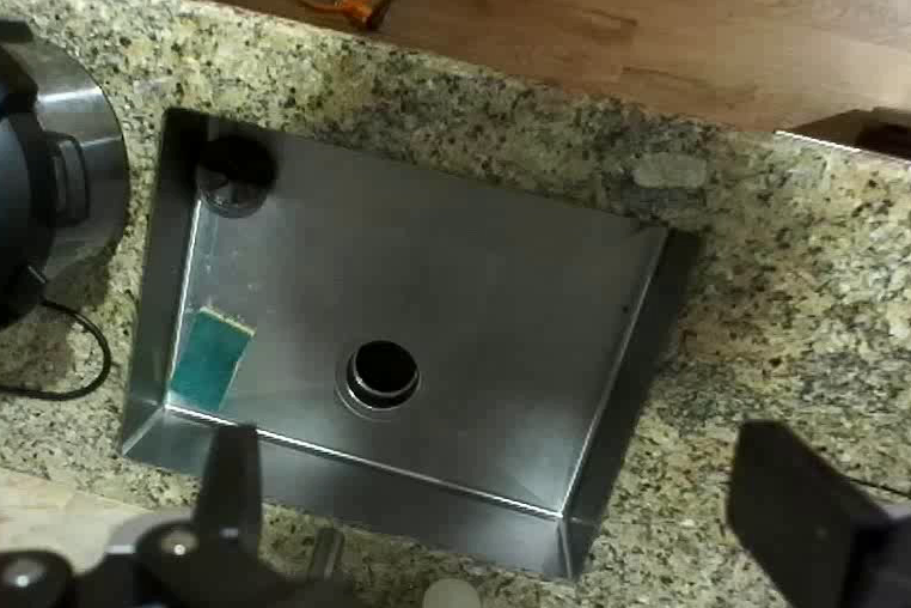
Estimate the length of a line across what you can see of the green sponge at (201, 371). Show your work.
Physical size ≈ 11.8 cm
Opposite edges: (188, 401), (226, 316)
Apparent size = √((226 − 188)² + (401 − 316)²) = 93 px
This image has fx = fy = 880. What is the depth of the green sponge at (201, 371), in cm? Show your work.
Distance = focal length × physical size / apparent size = 880 × 11.8 / 93 = 111.7 cm
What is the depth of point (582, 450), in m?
1.014
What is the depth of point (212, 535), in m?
0.117
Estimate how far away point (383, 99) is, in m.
0.785
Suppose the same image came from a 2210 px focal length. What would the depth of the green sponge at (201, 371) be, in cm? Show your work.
Distance = focal length × physical size / apparent size = 2210 × 11.8 / 93 = 280.4 cm
